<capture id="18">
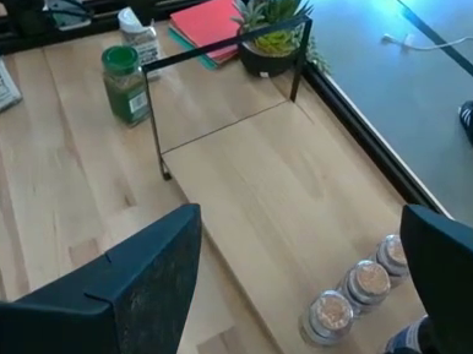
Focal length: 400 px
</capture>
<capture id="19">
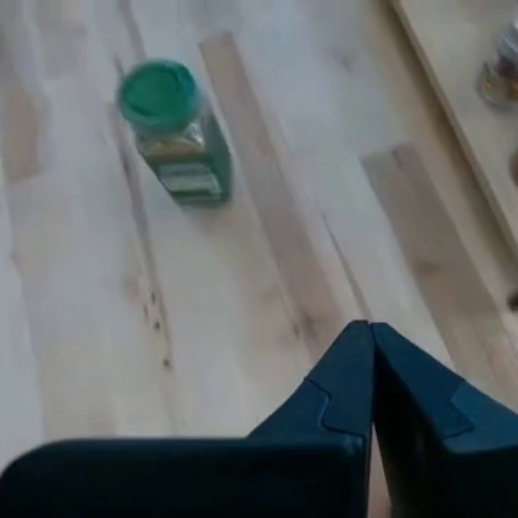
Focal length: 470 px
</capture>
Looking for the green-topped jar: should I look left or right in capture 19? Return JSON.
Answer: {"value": "left"}
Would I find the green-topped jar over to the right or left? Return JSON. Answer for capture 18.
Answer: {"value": "left"}
